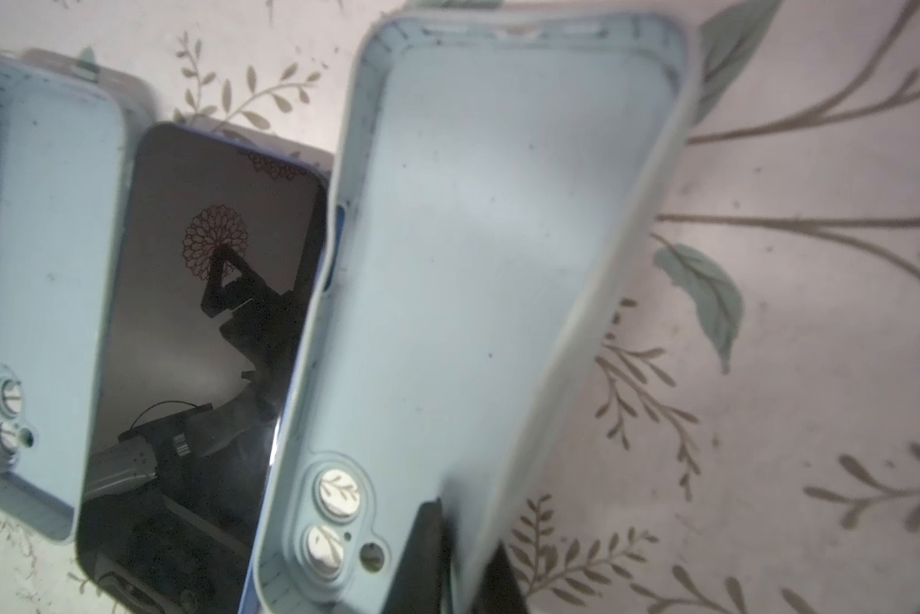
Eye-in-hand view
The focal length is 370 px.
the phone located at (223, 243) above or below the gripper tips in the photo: Above
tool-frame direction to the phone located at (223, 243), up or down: Up
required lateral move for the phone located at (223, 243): Left
